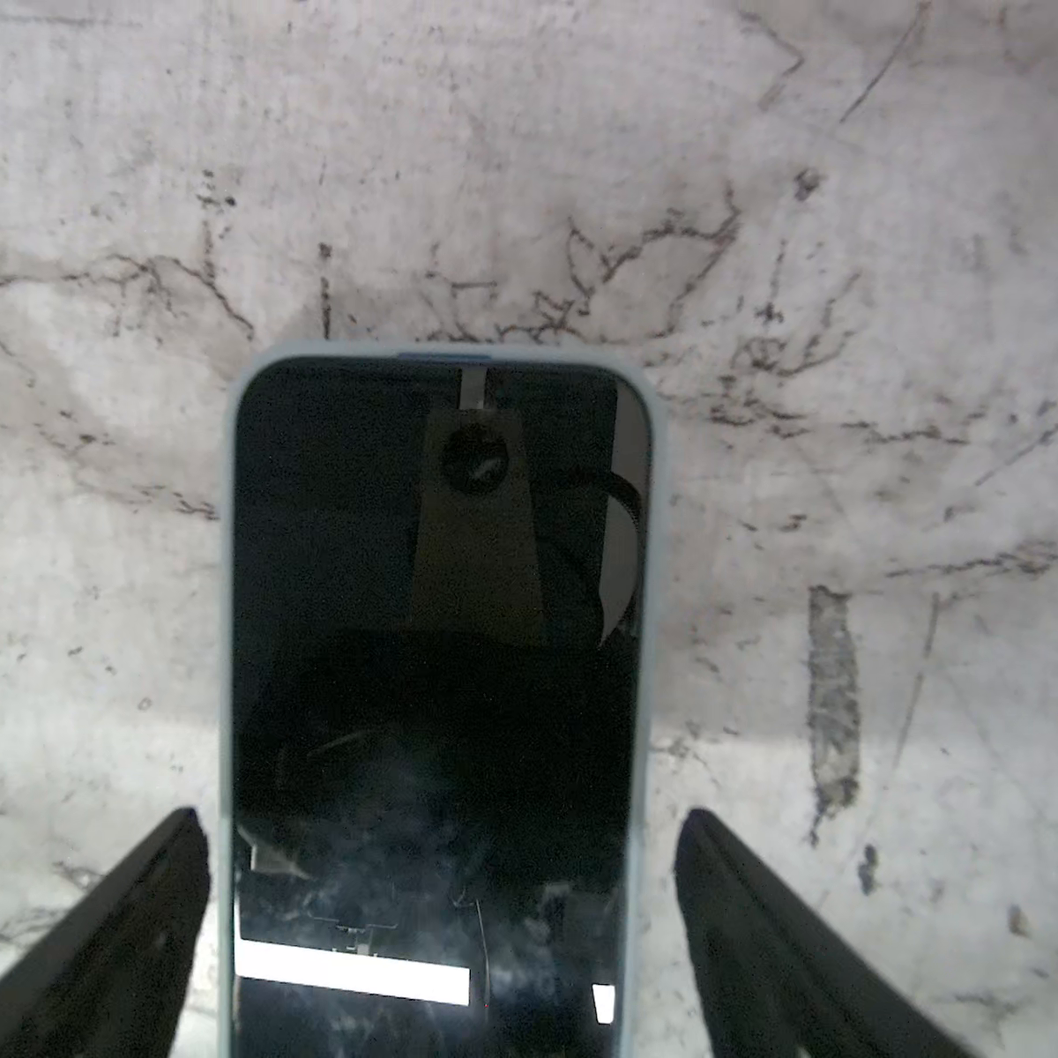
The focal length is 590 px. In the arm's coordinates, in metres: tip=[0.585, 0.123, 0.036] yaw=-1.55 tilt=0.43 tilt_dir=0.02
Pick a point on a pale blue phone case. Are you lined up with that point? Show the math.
Pale blue phone case: pixel (227, 596)
Spot straight below the gripper: (438, 814)
Offset right in the picture ≈ -0.037 m
Offset up in the picture ≈ 0.036 m
Picture right, in the arm's axes = (cos(yaw), sin(yaw)) = (cos(-1.55), sin(-1.55)) = (0.021, -1.000)
Picture up, in the arm's axes = (-sin(yaw), cos(yaw)) = (1.000, 0.021)
Move = offset right * picture right + offset up * picture up = -0.037 * (0.021, -1.000) + 0.036 * (1.000, 0.021) = (0.035, 0.038) m
Target = tip + move = (0.585, 0.123) + (0.035, 0.038) = (0.620, 0.161) m
Distance to move = sqrt(0.035^2 + 0.038^2) = 0.052 m
Lined up (within 0.02 m)? 0.052 >= 0.02, so no
